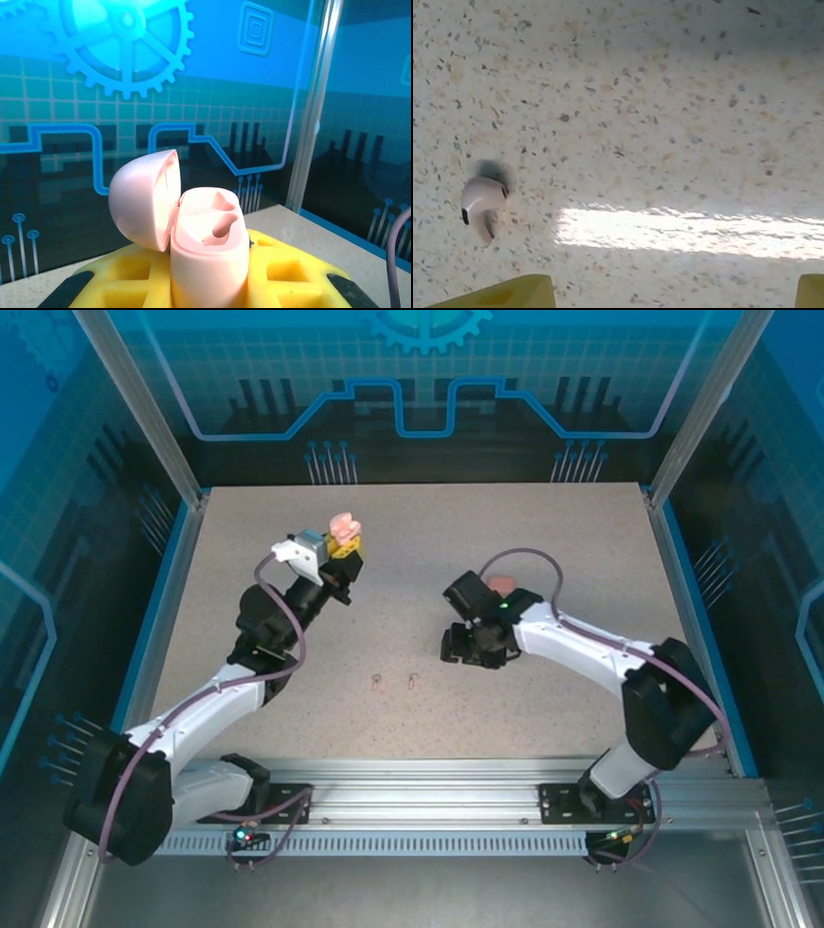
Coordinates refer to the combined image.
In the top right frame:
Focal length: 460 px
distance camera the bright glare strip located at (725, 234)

It's roughly 16.8 cm from the lens.

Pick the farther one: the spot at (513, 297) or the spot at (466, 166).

Looks like the spot at (466, 166).

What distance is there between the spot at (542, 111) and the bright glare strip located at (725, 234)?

roughly 8.2 cm

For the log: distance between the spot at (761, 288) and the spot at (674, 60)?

It comes to 8.9 cm.

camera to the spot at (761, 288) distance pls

The spot at (761, 288) sits about 16.9 cm away.

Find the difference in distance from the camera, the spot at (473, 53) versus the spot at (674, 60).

2.6 cm more distance.

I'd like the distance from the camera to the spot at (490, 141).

Looks like 19.0 cm.

